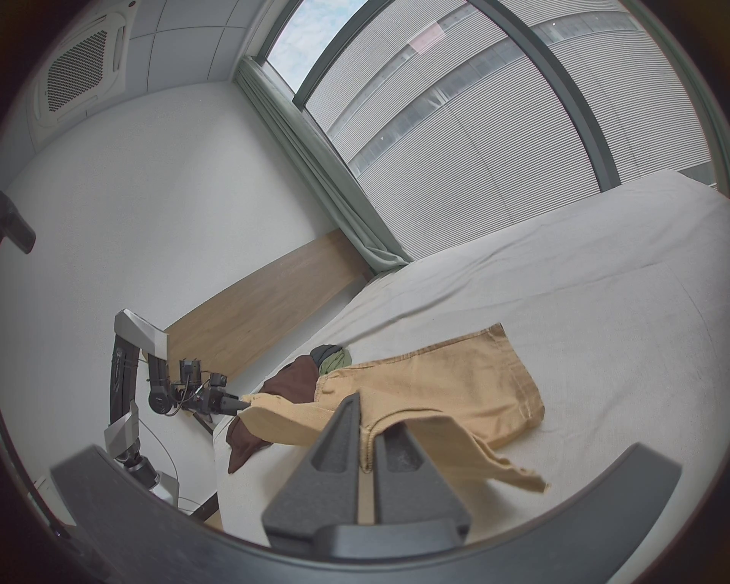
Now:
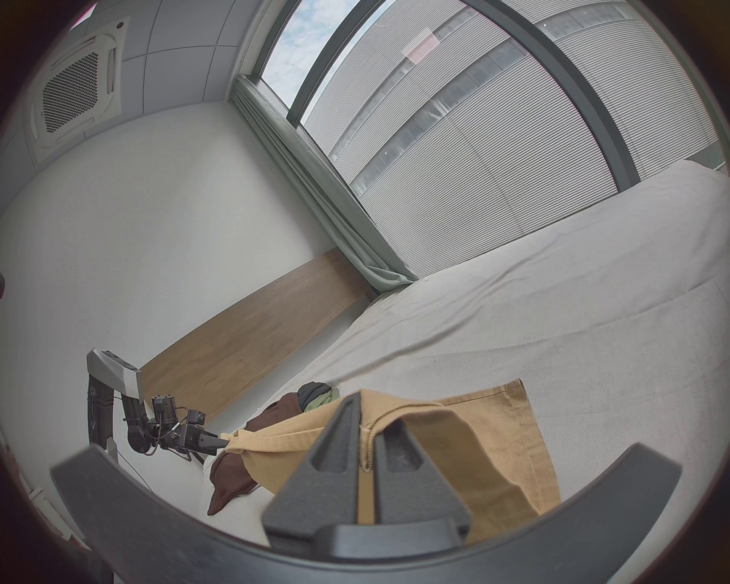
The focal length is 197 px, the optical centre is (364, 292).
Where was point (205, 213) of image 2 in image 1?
[212, 191]
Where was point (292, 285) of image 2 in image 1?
[297, 262]
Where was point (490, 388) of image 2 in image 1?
[478, 330]
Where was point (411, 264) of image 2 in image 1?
[407, 246]
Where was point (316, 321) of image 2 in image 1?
[319, 296]
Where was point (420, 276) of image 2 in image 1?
[415, 259]
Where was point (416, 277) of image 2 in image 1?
[412, 259]
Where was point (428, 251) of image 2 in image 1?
[424, 234]
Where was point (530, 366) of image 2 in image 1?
[507, 316]
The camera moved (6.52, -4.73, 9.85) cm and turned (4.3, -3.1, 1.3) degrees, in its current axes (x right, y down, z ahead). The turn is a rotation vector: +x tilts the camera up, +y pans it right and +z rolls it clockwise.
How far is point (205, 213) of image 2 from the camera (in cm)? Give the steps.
In image 1: (212, 191)
Lens distortion: too large to triangulate
Estimated depth ≈ 95.6 cm
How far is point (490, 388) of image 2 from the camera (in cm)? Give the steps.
In image 1: (478, 330)
Lens distortion: too large to triangulate
Estimated depth ≈ 26.7 cm
